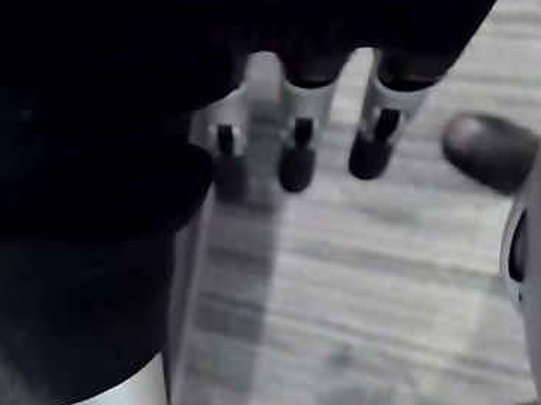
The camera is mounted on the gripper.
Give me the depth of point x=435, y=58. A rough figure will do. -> Its depth is about 10 cm.
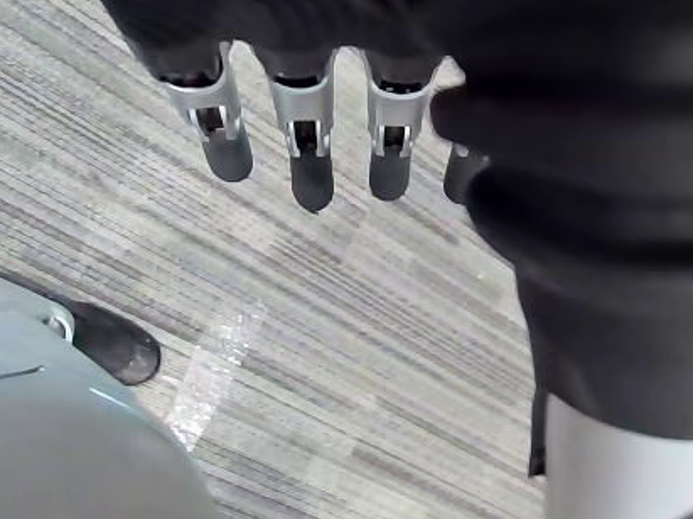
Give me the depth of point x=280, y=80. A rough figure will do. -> Its depth is about 11 cm.
